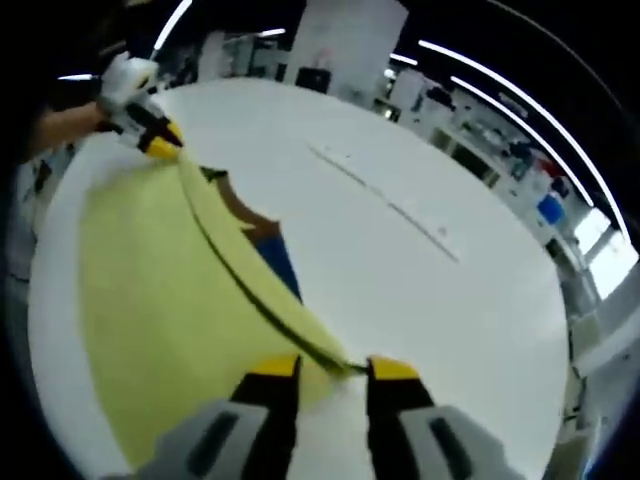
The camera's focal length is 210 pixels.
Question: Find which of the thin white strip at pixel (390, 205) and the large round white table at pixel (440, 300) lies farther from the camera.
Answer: thin white strip

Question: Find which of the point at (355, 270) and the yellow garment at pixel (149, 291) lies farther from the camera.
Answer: point at (355, 270)

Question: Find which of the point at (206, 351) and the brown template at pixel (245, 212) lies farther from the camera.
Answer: brown template at pixel (245, 212)

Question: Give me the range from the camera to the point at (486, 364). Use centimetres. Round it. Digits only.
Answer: 16

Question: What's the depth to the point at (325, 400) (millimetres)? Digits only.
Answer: 119

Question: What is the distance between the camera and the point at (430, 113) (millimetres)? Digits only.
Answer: 1592

